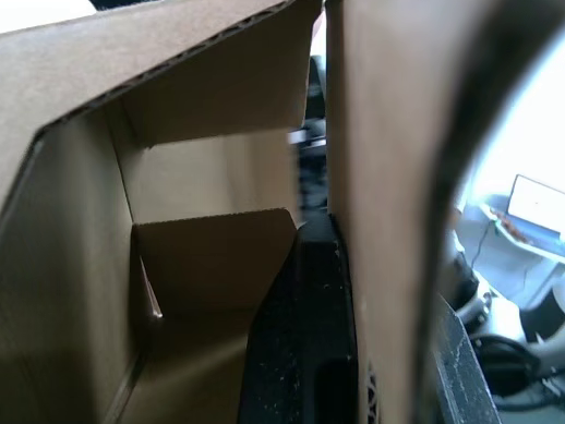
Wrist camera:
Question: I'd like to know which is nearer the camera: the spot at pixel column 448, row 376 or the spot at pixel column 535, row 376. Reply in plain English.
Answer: The nearer one is the spot at pixel column 448, row 376.

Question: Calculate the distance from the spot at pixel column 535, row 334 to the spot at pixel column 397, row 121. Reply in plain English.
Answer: I get 37.1 centimetres.

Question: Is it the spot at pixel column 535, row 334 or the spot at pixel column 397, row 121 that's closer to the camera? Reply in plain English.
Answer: It's the spot at pixel column 397, row 121.

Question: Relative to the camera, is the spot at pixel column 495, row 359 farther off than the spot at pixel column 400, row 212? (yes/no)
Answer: Yes

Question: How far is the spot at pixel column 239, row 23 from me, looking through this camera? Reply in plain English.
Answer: 6.1 centimetres.

